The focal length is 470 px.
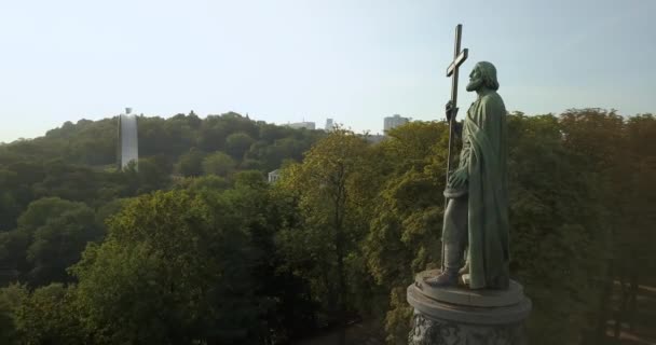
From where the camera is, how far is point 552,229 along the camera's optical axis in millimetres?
14023

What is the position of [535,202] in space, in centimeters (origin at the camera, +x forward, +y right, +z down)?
(1338, 596, 85)

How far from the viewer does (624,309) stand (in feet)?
69.1

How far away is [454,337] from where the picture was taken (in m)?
6.05

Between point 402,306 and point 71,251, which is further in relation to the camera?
point 71,251

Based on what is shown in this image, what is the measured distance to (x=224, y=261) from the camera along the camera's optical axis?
61.1 ft

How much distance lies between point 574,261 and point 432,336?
366 inches

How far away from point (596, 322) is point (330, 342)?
11.9m

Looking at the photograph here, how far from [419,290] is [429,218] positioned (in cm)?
772

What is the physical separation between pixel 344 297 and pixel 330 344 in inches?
93.0

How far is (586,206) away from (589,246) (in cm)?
123

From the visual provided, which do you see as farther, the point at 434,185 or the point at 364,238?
the point at 364,238

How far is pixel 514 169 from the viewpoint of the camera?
14188mm

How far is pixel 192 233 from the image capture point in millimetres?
18594

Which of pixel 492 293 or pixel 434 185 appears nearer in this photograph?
pixel 492 293

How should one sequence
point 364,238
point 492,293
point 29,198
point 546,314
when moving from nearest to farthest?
point 492,293 → point 546,314 → point 364,238 → point 29,198

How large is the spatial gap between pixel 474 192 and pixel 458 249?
88 centimetres

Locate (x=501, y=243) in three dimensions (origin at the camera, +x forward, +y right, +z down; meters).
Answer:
(6.46, 2.40, 0.98)

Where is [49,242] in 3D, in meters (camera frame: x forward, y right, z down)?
(31.28, -18.70, 4.67)

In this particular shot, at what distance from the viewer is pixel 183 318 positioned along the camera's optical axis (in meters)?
16.5

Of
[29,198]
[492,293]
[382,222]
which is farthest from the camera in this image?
[29,198]

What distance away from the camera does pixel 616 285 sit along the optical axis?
2619cm

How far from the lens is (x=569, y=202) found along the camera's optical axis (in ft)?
47.4
